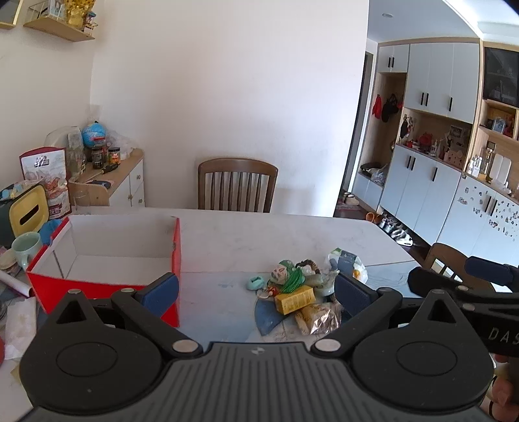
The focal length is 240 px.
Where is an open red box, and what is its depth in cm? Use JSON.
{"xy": [107, 253], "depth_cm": 49.7}
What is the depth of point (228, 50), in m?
1.081
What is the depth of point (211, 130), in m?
1.278
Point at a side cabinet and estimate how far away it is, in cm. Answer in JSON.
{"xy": [126, 183], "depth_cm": 94.8}
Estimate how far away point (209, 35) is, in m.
1.019
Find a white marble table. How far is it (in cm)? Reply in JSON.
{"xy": [246, 240], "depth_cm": 66.3}
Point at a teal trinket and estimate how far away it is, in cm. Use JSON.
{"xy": [255, 282], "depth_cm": 48.4}
